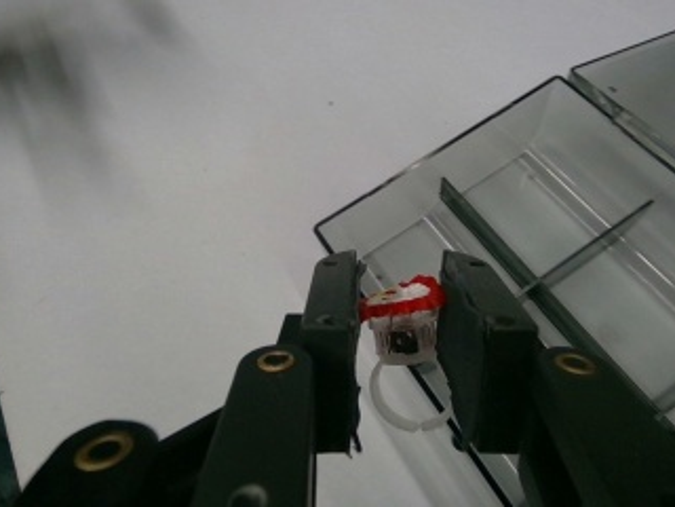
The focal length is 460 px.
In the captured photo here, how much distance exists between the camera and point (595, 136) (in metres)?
0.189

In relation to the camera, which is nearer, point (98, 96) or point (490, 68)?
point (490, 68)

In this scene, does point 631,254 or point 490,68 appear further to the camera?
point 490,68

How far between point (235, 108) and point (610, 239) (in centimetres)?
20.9

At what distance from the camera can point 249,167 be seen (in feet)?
0.821

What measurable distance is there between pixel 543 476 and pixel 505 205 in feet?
0.542

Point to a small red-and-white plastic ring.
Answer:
(397,307)

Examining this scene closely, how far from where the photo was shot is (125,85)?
29.8 centimetres

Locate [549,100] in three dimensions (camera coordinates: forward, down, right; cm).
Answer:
(19.4, -6.6, 9.2)

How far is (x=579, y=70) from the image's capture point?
0.777 feet

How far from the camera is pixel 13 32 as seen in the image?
347 mm

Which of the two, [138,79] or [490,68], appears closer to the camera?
[490,68]

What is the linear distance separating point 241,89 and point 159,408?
184mm

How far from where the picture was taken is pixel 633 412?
56 millimetres

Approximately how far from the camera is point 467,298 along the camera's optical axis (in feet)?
0.258

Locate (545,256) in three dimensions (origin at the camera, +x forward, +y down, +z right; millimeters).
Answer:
(198, 1, 91)

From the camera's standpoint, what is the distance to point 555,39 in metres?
0.249

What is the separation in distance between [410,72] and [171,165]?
145 mm
